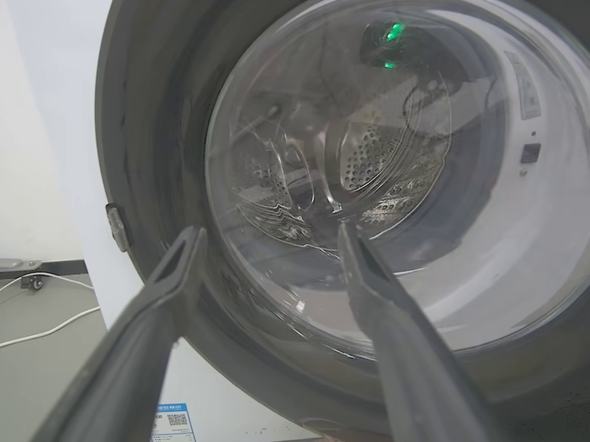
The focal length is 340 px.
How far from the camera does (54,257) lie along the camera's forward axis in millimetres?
1015

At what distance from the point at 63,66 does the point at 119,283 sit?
23.2 cm

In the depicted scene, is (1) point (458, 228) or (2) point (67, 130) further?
(1) point (458, 228)

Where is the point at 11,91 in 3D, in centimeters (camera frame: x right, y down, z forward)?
(-70.7, -32.3, 79.2)

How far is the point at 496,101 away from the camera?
36.0 cm

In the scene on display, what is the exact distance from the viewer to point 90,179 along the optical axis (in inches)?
12.93

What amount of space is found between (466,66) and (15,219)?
117.2cm

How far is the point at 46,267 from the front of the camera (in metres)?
1.020

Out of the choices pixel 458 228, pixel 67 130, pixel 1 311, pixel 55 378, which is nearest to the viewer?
pixel 67 130

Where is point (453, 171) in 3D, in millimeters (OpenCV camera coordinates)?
(190, -60, 416)

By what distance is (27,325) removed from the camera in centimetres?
84.6

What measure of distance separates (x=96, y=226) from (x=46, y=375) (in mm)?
592

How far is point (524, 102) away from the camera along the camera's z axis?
35.4cm

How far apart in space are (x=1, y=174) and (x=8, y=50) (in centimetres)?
33.5

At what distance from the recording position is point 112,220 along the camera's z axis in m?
0.317

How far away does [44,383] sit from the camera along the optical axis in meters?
0.692

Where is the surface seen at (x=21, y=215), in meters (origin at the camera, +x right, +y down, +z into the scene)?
(-0.797, -0.015, 0.944)

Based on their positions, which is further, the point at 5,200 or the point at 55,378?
the point at 5,200

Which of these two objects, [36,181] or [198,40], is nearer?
[198,40]

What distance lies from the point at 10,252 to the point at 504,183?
4.158 feet

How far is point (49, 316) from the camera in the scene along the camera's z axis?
2.878 feet

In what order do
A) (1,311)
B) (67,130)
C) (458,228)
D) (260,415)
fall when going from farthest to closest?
(1,311) → (260,415) → (458,228) → (67,130)

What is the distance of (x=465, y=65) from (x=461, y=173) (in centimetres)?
12.3
